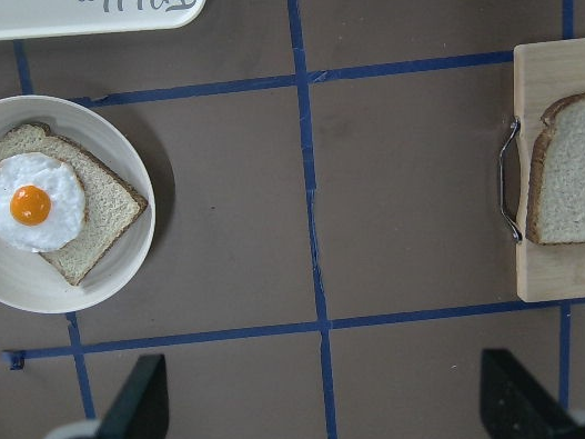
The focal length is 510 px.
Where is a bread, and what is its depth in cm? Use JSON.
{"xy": [582, 179], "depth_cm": 45.4}
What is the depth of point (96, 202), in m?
0.457
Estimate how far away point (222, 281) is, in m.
0.495
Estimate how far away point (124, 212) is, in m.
0.456
